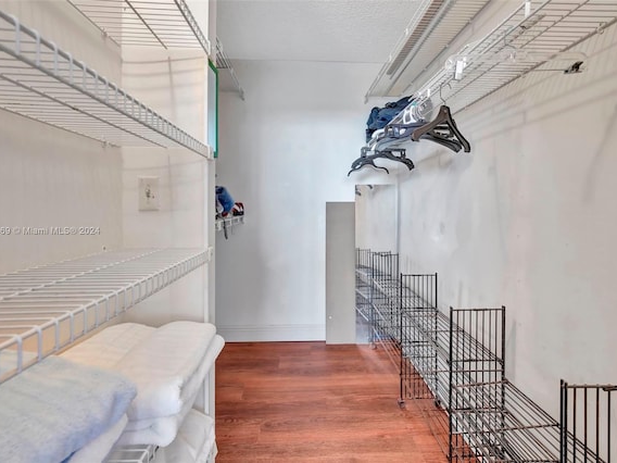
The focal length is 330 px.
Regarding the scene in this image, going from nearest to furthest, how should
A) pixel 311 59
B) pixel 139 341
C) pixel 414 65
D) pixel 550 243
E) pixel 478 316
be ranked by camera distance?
pixel 139 341 < pixel 550 243 < pixel 478 316 < pixel 414 65 < pixel 311 59

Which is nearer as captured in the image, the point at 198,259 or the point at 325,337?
the point at 198,259

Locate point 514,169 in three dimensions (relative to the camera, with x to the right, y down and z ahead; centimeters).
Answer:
(87, -26, 140)

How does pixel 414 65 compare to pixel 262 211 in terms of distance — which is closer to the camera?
pixel 414 65

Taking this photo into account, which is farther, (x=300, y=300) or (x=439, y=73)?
(x=300, y=300)

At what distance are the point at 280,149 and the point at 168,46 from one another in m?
1.79

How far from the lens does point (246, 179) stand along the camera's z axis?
296 cm

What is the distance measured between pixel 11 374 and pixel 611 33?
5.01 feet

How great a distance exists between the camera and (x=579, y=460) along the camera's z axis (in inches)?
40.8

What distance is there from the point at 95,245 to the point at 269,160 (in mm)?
2050

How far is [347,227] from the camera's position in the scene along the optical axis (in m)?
3.02

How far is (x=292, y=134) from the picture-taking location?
297 centimetres

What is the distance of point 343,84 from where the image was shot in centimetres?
299

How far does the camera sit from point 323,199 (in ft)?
9.89

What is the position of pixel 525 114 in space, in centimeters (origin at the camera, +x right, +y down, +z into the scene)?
(87, -47, 133)

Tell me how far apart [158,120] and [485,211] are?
1.48m

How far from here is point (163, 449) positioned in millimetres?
931

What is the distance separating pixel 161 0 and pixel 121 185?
25.1 inches

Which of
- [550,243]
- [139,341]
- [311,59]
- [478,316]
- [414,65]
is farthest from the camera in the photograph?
[311,59]

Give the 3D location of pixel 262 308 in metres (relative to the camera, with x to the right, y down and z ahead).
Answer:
(-0.42, 0.70, 3.01)

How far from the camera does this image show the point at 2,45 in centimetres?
40

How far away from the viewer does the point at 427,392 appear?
2.17m

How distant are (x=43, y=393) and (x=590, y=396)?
1426mm
